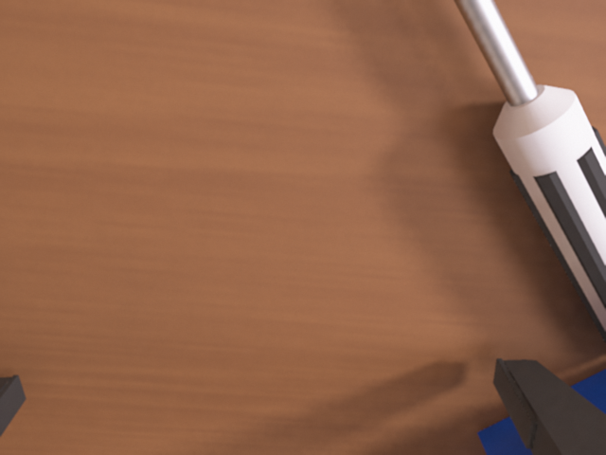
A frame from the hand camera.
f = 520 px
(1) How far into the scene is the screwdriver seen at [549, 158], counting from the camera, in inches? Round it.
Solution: Around 3 inches.
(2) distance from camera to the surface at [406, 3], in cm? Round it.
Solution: Around 8 centimeters.
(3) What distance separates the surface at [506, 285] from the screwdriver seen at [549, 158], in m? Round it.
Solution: Around 0.03 meters.
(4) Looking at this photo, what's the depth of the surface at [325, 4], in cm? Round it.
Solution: Around 8 centimeters.
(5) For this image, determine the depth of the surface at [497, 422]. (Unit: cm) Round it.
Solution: Around 11 centimeters.
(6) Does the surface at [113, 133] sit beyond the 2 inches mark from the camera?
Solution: Yes.
